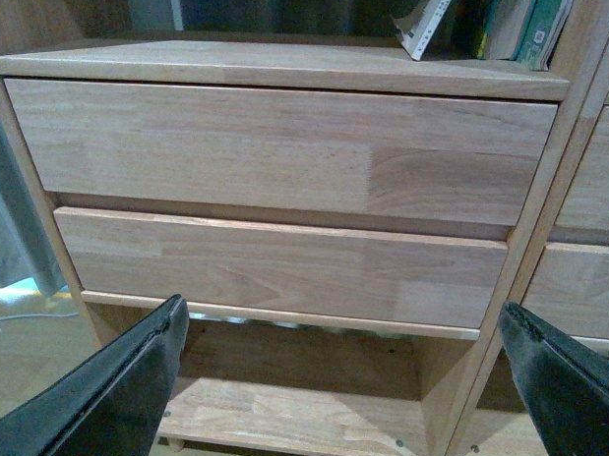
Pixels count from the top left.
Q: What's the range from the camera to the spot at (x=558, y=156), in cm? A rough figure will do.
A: The camera is 38cm from the spot at (x=558, y=156).
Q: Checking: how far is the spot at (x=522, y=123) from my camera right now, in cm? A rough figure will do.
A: Around 37cm.
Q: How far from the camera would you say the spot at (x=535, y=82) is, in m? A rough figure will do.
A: That's 0.35m.
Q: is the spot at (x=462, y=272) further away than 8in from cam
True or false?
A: True.
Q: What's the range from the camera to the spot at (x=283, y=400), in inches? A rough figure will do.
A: Roughly 32in.
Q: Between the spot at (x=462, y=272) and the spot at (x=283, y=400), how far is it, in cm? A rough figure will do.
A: It's about 52cm.
